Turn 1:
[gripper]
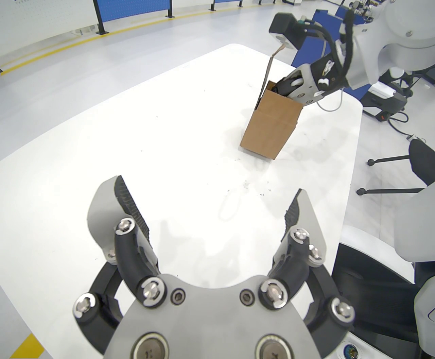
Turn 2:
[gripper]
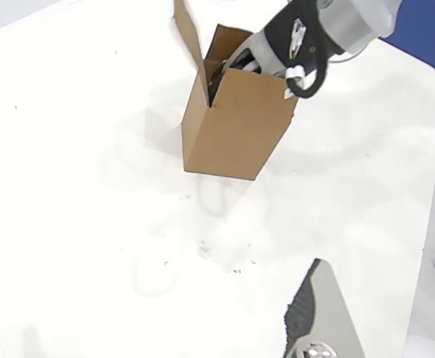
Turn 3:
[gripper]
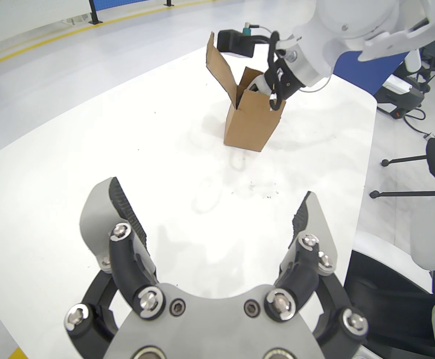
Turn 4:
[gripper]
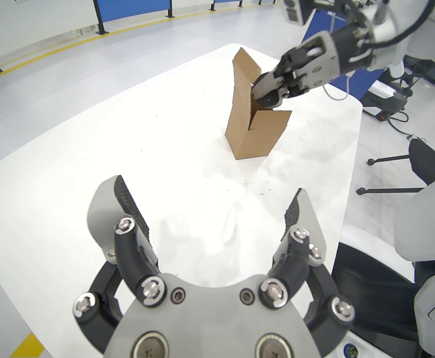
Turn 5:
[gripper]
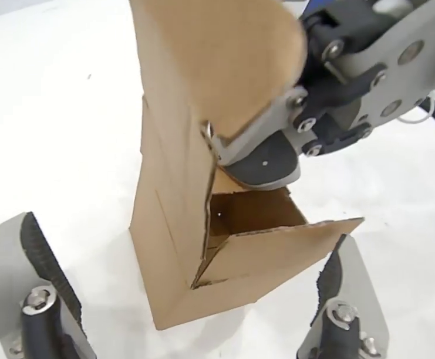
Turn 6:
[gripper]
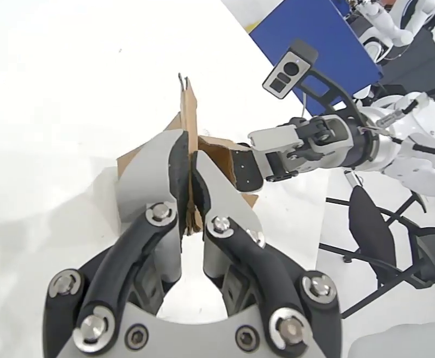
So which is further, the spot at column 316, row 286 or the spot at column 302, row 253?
the spot at column 302, row 253
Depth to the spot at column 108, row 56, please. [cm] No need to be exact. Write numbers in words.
thirty-one centimetres
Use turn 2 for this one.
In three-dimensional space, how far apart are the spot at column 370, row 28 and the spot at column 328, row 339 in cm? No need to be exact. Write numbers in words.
twenty-six centimetres
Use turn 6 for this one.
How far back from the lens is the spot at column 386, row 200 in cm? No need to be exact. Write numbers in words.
three hundred thirty-three centimetres
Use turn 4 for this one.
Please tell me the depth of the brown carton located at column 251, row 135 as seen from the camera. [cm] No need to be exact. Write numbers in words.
twenty-nine centimetres
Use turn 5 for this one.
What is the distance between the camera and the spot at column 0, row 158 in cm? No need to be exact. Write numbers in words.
twenty-one centimetres
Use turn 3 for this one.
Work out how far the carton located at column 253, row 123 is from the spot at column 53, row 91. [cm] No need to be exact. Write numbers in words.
one hundred eighty-five centimetres
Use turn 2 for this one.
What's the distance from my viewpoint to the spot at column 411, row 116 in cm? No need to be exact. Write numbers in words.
sixty-one centimetres
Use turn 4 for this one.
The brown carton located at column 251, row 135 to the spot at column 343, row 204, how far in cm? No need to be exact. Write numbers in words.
twenty-four centimetres
